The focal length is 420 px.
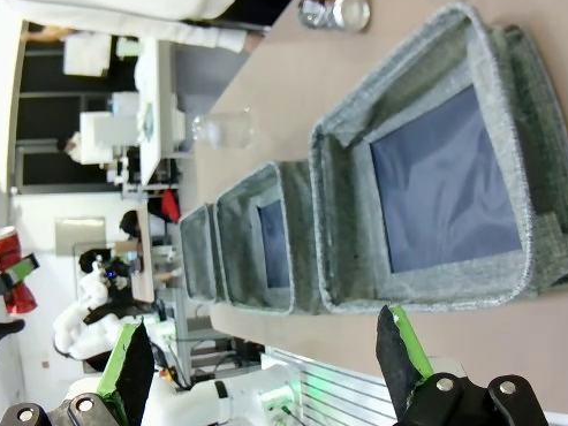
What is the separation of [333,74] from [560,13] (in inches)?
13.90

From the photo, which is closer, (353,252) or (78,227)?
(353,252)

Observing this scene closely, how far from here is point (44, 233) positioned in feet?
17.019

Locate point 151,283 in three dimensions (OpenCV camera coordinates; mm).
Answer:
(-787, 425, 2408)

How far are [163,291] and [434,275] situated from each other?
237.9cm

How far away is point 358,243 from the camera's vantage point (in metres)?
0.509

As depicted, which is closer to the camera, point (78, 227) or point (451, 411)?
point (451, 411)

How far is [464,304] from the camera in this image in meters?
0.275

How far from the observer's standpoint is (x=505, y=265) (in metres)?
0.331

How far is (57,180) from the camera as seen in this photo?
5.404 m

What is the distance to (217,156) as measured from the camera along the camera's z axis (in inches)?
42.54

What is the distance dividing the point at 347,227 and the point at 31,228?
19.015ft

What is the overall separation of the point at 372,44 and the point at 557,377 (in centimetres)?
42.2

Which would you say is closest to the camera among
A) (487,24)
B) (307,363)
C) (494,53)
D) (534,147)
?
(494,53)

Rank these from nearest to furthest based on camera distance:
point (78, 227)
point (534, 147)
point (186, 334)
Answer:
point (534, 147), point (186, 334), point (78, 227)

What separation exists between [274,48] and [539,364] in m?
0.662

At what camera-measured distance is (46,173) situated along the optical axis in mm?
5318

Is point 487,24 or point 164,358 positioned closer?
point 487,24

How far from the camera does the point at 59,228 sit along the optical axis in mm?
5321

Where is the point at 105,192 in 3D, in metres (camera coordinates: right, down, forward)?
(-2.577, -0.296, 5.727)

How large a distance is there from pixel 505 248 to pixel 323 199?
0.224 metres

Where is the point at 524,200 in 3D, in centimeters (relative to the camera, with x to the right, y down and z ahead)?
(14.8, -0.8, 23.0)

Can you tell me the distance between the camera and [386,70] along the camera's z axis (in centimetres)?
36.8
